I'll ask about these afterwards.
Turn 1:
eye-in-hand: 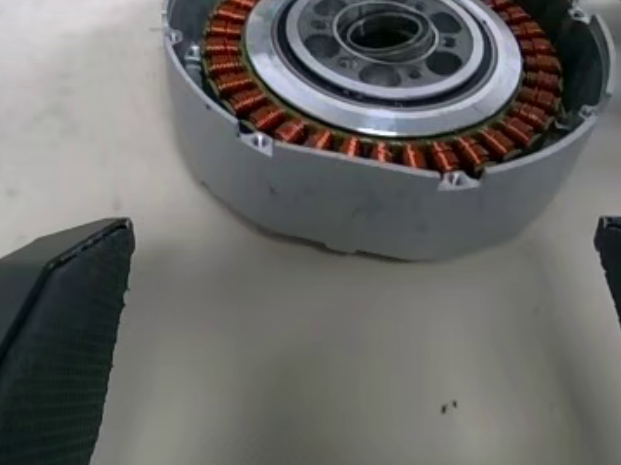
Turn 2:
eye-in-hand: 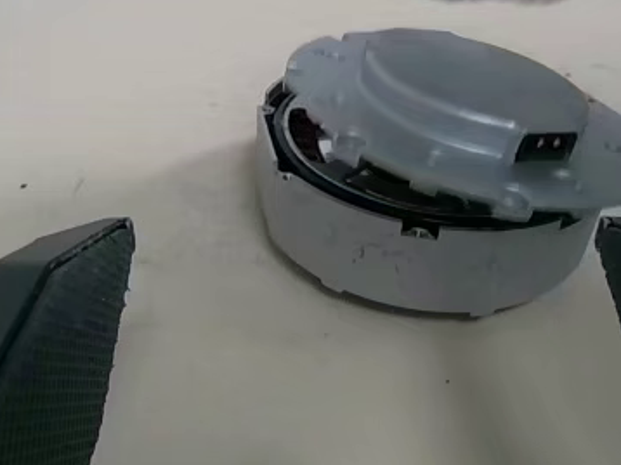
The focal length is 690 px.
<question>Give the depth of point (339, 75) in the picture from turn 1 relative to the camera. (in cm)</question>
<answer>13.3 centimeters.</answer>
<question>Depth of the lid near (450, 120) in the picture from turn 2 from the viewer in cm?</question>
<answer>13.9 centimeters.</answer>
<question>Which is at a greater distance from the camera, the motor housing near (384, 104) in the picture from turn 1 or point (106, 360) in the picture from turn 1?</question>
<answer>The motor housing near (384, 104) in the picture from turn 1.</answer>
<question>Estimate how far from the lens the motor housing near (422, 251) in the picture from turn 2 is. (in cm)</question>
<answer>14.1 centimeters.</answer>
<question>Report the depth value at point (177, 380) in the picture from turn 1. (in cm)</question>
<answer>11.6 centimeters.</answer>
